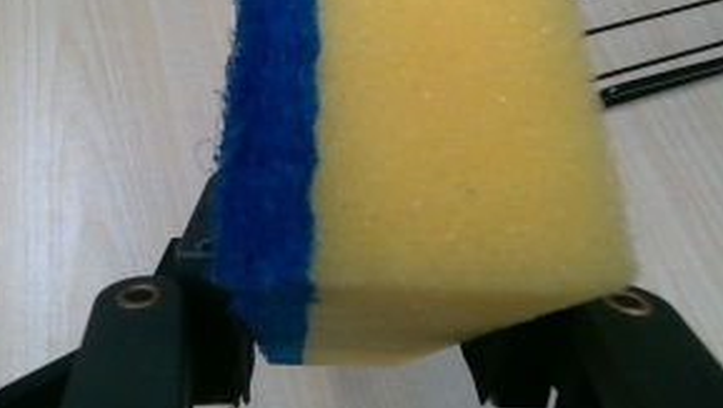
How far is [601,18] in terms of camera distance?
0.247 meters

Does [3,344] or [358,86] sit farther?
[3,344]

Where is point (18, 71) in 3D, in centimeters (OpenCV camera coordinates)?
(-13.9, -5.4, 20.2)

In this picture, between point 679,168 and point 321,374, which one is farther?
point 679,168

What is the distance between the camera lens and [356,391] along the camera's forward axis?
18.4 centimetres

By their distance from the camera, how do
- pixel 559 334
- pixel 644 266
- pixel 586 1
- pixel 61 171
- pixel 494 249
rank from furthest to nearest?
pixel 586 1
pixel 644 266
pixel 61 171
pixel 559 334
pixel 494 249

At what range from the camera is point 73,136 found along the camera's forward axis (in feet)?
0.646

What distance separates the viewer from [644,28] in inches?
9.75

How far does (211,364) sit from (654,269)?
185 millimetres

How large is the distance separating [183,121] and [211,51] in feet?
0.112

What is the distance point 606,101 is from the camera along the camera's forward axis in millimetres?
233

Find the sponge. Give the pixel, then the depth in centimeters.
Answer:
[429,101], 4.9 centimeters

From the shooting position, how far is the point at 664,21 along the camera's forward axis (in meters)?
0.250

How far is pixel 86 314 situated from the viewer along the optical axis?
7.01 inches

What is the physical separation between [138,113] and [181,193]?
0.039m

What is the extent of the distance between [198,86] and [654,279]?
18.5 cm

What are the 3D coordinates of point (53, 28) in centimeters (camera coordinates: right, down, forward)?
(-13.0, -7.4, 21.0)

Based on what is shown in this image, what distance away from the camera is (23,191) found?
187 mm
